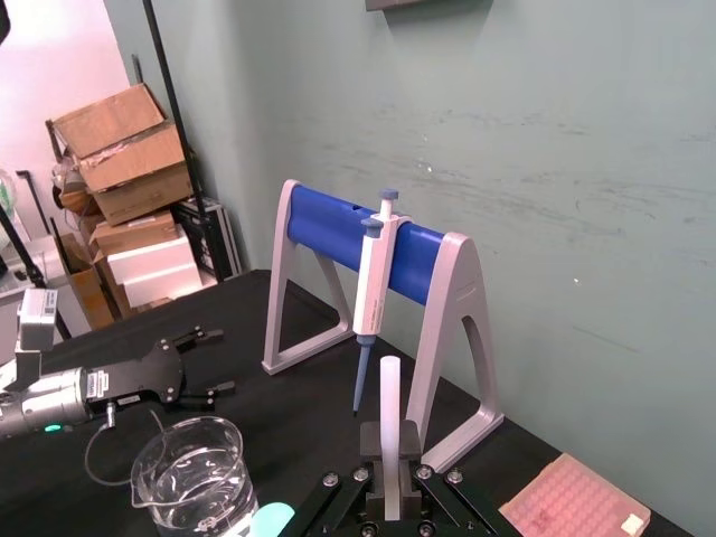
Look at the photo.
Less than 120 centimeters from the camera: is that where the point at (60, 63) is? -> No
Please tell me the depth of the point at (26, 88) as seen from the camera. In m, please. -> About 2.038 meters
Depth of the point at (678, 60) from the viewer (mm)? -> About 506 millimeters
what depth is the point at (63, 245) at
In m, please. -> About 2.283 meters
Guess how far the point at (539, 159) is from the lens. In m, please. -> About 0.679 meters
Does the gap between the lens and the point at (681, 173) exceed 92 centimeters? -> No
